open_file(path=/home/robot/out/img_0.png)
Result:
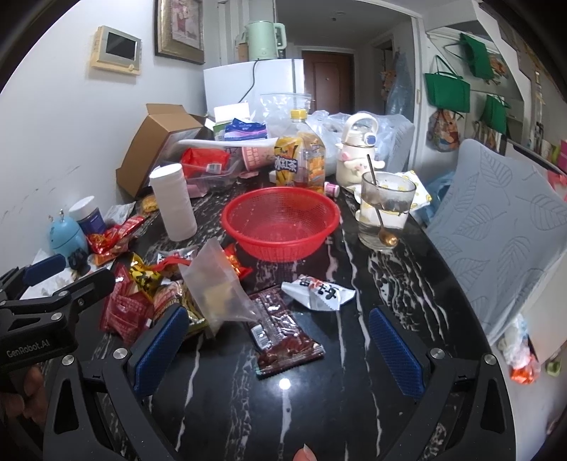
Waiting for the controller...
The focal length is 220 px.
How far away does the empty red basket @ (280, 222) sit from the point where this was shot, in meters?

0.402

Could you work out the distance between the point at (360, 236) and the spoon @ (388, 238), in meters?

0.050

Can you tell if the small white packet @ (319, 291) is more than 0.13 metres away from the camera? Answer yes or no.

Yes.

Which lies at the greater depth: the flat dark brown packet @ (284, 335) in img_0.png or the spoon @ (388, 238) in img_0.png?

spoon

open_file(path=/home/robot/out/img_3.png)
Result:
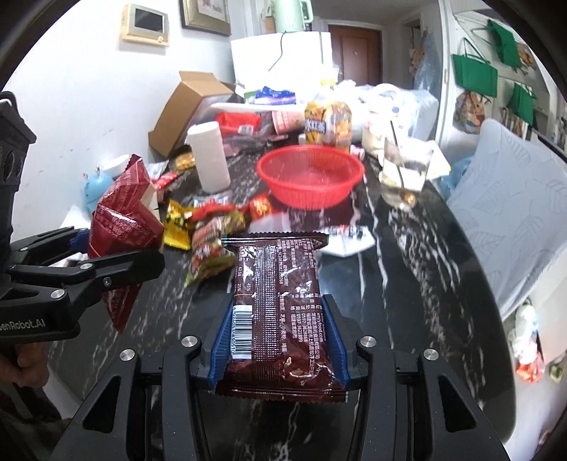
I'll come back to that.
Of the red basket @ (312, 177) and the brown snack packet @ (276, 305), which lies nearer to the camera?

brown snack packet

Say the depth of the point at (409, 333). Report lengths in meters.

0.182

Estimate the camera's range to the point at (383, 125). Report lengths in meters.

0.418

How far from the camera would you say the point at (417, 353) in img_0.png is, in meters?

0.064

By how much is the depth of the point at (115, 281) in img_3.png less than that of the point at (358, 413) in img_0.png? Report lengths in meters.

0.061

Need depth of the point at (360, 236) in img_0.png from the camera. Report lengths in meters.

0.346

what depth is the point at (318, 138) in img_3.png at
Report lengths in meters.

0.408

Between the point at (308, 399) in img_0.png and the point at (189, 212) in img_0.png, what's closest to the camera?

point at (308, 399) in img_0.png

